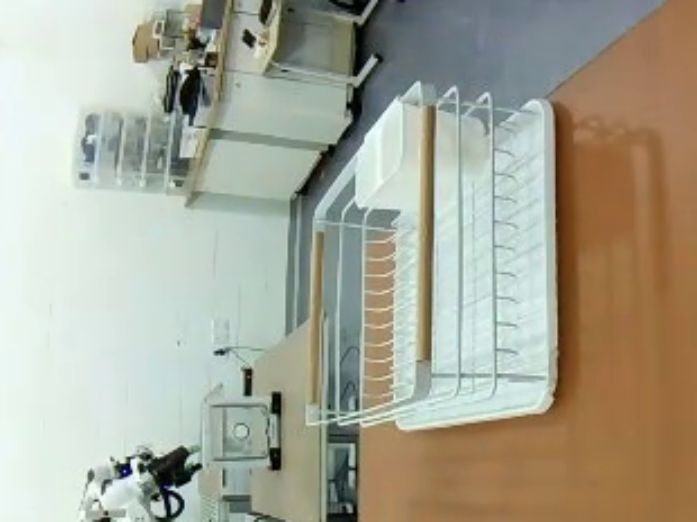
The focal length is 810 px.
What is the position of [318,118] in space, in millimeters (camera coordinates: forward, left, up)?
(5382, 213, 951)

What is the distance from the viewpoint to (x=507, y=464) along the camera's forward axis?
2.656 ft

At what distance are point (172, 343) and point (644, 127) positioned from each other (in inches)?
219.68

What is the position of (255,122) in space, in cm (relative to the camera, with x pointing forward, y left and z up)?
(542.7, 63.6, 93.2)

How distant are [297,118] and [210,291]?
1.565 m

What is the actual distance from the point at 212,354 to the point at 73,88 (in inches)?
96.99

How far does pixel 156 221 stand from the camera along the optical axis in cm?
621.1

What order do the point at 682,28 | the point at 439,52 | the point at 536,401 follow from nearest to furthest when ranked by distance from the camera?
the point at 682,28 → the point at 536,401 → the point at 439,52

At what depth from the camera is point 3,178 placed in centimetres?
600.0

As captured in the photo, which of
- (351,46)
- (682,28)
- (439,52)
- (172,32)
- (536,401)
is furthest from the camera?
(172,32)

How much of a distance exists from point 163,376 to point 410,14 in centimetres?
313.3

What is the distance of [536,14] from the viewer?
295.1 centimetres

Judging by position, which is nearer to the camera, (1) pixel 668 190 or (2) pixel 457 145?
(1) pixel 668 190

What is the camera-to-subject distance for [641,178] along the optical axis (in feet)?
2.091

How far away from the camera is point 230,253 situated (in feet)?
20.625

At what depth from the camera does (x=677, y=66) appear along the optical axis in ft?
1.986

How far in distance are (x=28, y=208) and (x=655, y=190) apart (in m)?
6.043

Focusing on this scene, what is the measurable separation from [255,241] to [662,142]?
5.836 m

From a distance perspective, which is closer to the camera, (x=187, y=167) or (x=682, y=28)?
(x=682, y=28)

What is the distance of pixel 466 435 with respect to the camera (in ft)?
2.972

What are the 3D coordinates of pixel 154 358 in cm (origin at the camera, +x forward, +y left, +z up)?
(588.9, 144.6, -69.3)

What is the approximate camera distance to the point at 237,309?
6.154m

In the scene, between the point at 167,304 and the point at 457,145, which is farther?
the point at 167,304
